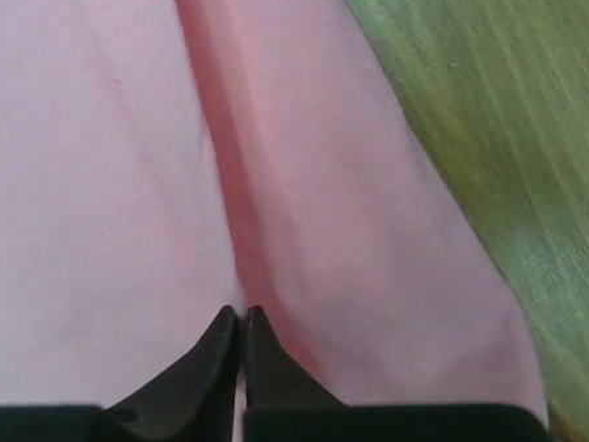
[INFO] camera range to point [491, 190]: 15 cm.
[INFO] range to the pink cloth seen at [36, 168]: 17 cm.
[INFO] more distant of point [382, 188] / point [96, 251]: Point [96, 251].
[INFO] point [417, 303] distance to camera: 16 cm.
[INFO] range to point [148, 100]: 16 cm.
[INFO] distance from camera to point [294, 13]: 14 cm.
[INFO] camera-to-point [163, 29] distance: 15 cm.
